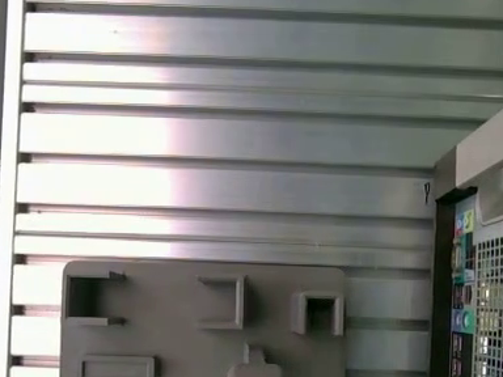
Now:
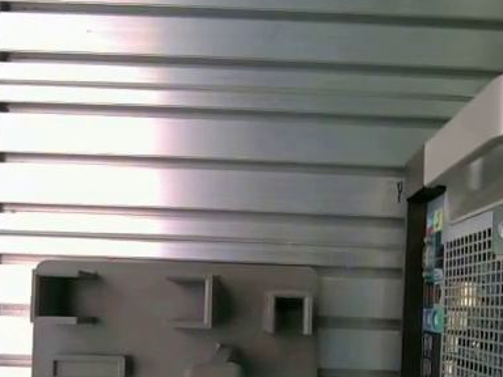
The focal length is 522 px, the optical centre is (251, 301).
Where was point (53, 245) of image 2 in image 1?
[79, 246]
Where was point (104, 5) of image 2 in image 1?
[131, 6]
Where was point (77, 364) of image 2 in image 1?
[106, 365]
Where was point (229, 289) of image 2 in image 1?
[257, 290]
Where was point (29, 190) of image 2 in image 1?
[56, 191]
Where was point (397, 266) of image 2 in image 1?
[424, 267]
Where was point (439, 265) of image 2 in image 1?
[470, 266]
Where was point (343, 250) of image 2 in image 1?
[371, 251]
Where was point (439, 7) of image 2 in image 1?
[466, 8]
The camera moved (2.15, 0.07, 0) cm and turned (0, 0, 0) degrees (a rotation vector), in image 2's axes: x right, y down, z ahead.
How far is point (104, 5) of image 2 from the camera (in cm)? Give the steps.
Same point in image 1: (131, 6)
Lens distortion: small
With the camera's turn undone = (131, 6) rotated by (0, 0, 0) degrees = (131, 6)
Disparity in x = 131 - 104 = 27 px
Pixels from centre = 131 - 251 = -120 px
Depth = (focal length * move right - pixels from centre * move ahead) / disparity = (522 * 2.15 - (-120) * 0) / 27 = (1122.3 - 0) / 27 = 1122.3 / 27 = 41.6 cm
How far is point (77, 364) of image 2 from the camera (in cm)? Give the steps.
Same point in image 1: (106, 365)
Lens distortion: small
With the camera's turn undone = (106, 365) rotated by (0, 0, 0) degrees = (106, 365)
Disparity in x = 106 - 77 = 29 px
Pixels from centre = 106 - 251 = -145 px
Depth = (focal length * move right - pixels from centre * move ahead) / disparity = (522 * 2.15 - (-145) * 0) / 29 = (1122.3 - 0) / 29 = 1122.3 / 29 = 38.7 cm
